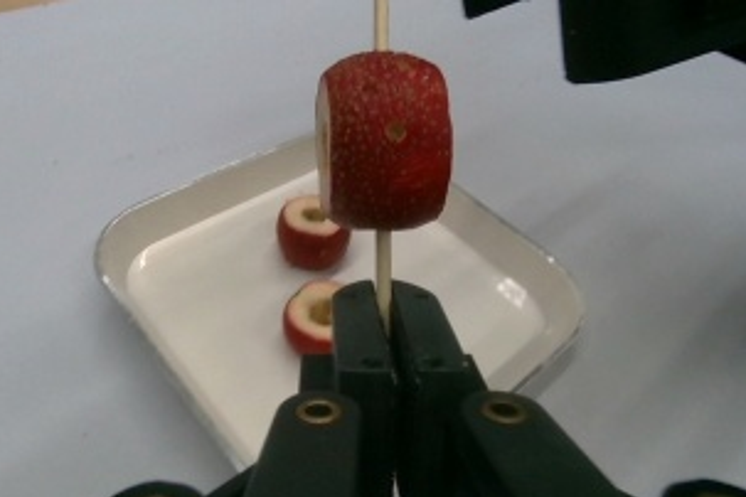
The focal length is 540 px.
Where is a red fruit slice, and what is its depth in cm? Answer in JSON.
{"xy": [385, 121], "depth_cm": 7.4}
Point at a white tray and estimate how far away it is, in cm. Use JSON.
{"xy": [195, 274], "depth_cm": 21.8}
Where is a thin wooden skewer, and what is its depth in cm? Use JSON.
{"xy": [385, 289], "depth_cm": 9.3}
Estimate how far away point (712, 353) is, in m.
0.222
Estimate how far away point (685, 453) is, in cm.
19.1
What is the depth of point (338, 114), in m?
0.076
